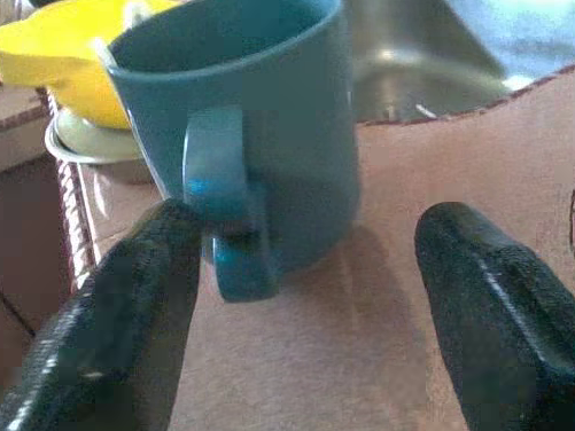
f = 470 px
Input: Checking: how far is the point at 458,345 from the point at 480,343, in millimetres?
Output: 9 mm.
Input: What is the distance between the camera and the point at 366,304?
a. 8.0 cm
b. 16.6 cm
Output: b
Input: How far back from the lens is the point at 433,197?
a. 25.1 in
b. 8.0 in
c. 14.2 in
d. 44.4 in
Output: b
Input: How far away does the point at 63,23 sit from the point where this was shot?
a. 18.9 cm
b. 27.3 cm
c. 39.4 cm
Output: b
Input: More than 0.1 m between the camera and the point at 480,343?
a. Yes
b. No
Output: b
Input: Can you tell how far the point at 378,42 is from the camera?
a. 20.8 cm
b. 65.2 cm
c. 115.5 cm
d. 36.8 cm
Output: b
